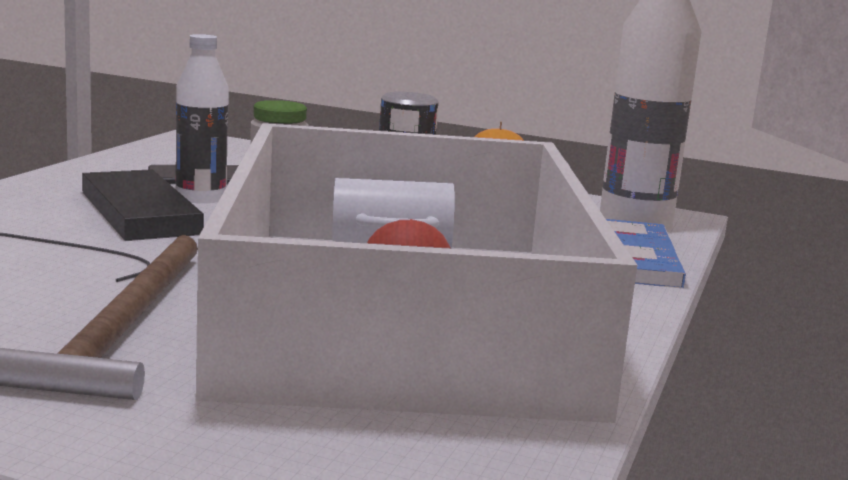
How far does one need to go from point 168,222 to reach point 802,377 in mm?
2201

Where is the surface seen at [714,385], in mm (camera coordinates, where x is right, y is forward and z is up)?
(742, 2783, -372)

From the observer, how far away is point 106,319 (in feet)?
2.734

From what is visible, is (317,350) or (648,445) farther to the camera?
(648,445)

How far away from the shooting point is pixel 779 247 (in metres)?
4.050

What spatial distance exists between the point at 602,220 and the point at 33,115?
193.51 inches

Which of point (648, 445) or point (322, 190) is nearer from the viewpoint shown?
point (322, 190)

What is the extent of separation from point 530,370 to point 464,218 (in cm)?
38.9

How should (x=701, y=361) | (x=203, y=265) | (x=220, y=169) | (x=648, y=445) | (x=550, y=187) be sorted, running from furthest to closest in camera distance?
(x=701, y=361)
(x=648, y=445)
(x=220, y=169)
(x=550, y=187)
(x=203, y=265)

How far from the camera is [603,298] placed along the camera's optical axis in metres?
0.756

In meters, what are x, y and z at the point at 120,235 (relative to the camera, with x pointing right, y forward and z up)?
(-0.309, 1.109, 0.005)

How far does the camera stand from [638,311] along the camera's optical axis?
1.013 meters

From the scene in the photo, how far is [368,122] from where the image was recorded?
18.857 feet

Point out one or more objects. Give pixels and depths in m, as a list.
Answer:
- box [142,205]: 1.137 m
- hammer [98,338]: 0.806 m

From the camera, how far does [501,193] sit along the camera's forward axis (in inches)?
44.63

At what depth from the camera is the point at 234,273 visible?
0.741 metres

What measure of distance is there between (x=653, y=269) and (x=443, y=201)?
0.746ft

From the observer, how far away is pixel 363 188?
1.030 m
